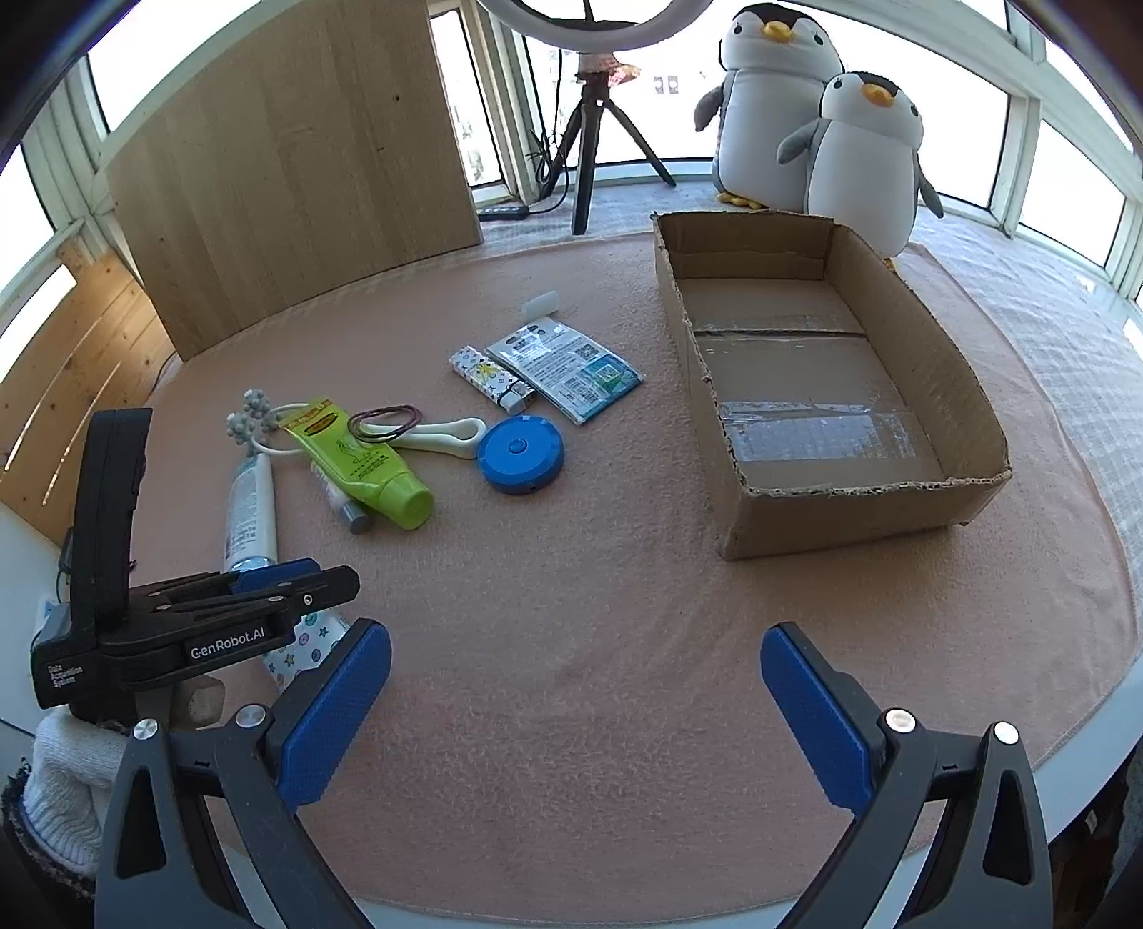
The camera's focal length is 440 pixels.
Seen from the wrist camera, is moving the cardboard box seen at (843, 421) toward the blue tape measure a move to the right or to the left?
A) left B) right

A) left

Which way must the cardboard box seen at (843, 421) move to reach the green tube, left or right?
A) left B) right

A) left

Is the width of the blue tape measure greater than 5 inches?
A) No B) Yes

A) No

